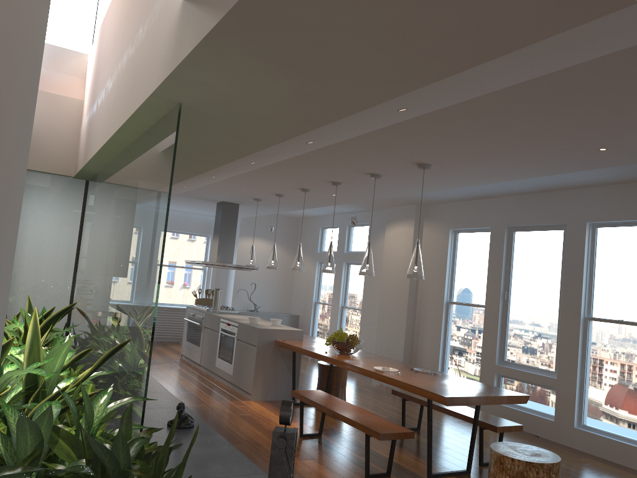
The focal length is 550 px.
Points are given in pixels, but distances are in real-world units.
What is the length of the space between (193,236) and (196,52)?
9.26 meters

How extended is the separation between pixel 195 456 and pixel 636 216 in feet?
15.2

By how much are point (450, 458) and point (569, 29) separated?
13.5ft

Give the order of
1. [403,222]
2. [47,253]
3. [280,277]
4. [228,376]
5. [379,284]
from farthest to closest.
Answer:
[280,277], [379,284], [403,222], [228,376], [47,253]

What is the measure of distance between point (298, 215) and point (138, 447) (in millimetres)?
8857

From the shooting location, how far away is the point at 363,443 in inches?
199

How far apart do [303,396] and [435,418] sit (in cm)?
211

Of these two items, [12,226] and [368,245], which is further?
[368,245]

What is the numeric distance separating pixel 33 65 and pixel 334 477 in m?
3.42

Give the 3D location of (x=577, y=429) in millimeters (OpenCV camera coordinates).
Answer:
(2644, 1945, 5629)

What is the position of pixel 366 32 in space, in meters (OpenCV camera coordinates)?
(0.16, -0.69, 1.83)

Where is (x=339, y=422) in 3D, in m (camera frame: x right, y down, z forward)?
(0.22, 1.91, 5.76)

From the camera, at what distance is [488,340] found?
6.79 metres

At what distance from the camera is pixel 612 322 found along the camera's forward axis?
5512 millimetres

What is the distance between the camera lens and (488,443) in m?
5.50

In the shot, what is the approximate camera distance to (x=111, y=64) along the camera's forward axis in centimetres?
422

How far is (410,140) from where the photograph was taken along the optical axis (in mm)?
4058

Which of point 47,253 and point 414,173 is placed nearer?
point 414,173

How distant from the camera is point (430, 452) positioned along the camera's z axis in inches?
169

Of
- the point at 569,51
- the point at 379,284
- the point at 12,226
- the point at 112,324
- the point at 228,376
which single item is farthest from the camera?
the point at 379,284

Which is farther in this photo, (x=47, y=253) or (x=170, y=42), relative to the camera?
(x=47, y=253)

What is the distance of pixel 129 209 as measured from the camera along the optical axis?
3.62 metres

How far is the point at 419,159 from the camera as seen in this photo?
4.58 metres
